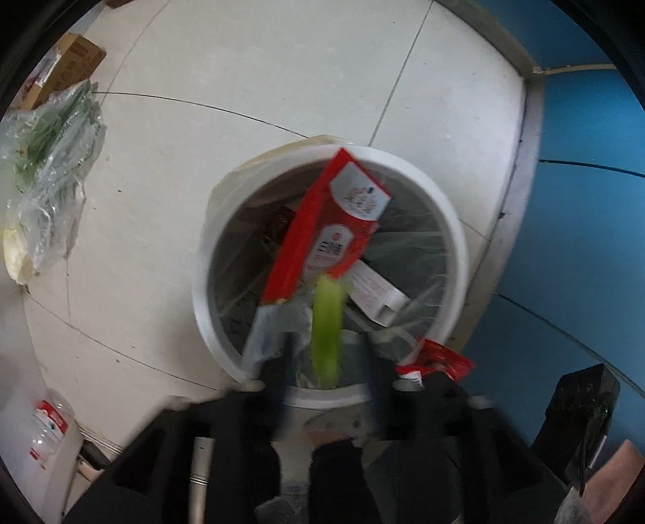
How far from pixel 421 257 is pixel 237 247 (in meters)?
0.189

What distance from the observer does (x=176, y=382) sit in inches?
18.97

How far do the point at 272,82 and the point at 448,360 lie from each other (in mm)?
478

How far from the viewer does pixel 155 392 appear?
47.9cm

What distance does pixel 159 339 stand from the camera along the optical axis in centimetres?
44.0

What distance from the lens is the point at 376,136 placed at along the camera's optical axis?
40.1 centimetres

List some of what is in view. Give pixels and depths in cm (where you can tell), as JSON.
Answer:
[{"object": "big red-and-white packet", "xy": [335, 238]}, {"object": "white trash bin", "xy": [458, 258], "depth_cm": 21.3}, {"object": "cardboard box", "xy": [70, 61]}, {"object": "green celery stalk", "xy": [327, 335]}, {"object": "plastic bottle", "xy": [48, 423]}, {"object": "small white box", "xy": [375, 293], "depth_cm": 28.1}]

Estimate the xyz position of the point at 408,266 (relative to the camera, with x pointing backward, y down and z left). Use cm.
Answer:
(-26.9, -0.8, -9.8)

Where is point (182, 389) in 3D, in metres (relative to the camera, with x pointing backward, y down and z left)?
(-0.490, 0.291, 0.354)

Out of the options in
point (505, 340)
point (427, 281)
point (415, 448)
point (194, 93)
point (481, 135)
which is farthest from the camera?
point (481, 135)

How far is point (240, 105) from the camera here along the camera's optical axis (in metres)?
0.338

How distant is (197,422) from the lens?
6.8cm

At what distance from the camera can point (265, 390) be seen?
7.9 centimetres

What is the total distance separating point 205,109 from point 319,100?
0.207 meters

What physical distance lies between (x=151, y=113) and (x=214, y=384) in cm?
60.2

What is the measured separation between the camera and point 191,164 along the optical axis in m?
0.355

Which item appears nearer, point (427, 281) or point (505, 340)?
point (427, 281)

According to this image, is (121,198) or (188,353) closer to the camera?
(121,198)
